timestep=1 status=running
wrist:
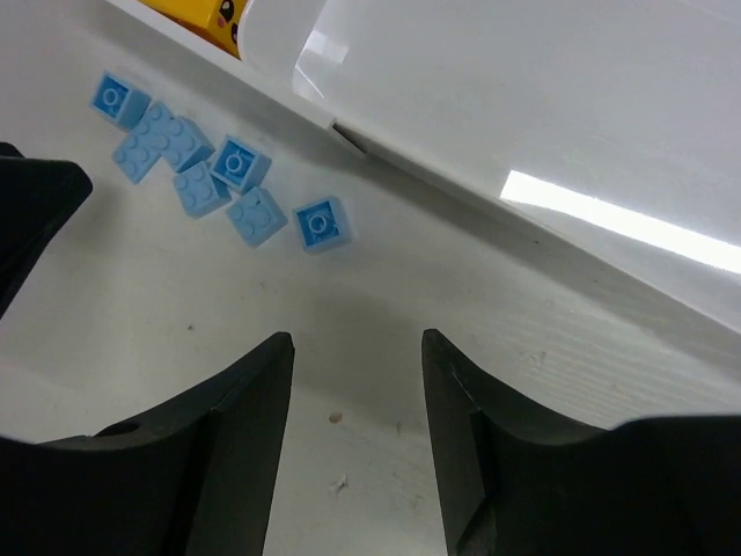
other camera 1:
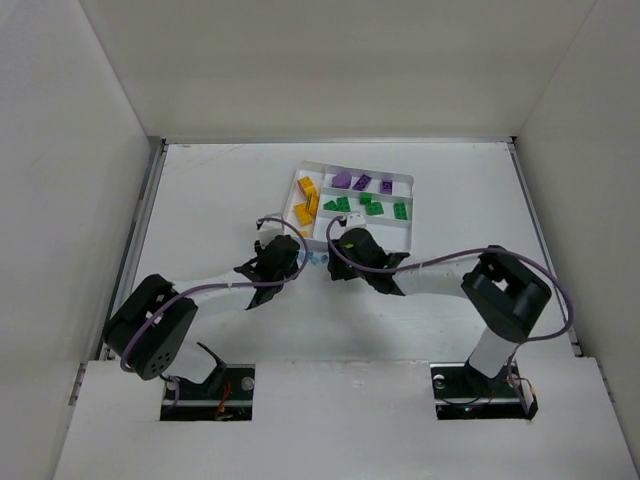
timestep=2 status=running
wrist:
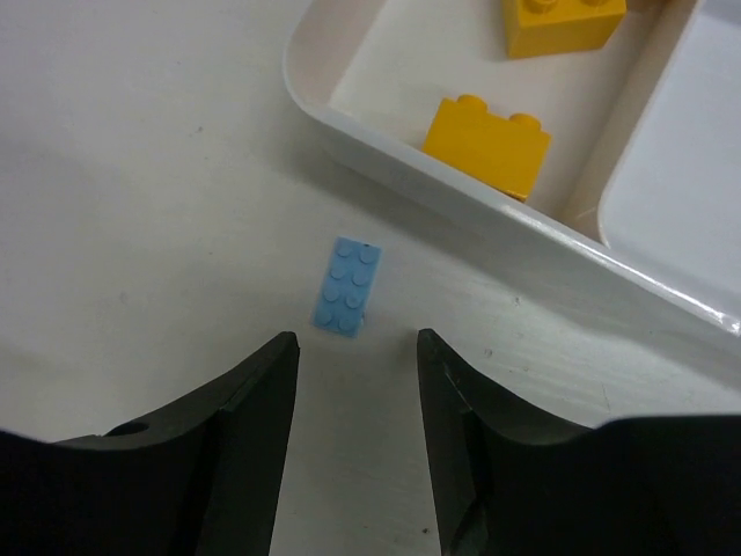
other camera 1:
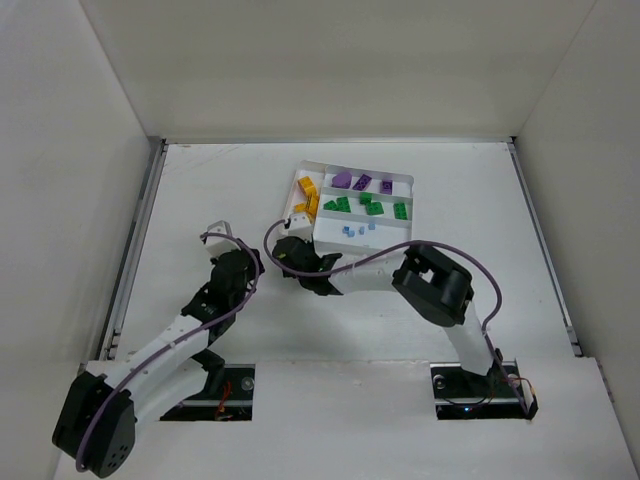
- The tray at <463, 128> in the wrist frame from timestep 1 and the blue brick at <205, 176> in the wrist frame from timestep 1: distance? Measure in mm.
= 97
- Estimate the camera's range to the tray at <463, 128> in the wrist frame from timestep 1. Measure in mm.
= 157
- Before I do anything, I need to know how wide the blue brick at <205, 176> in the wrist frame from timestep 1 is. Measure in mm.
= 16
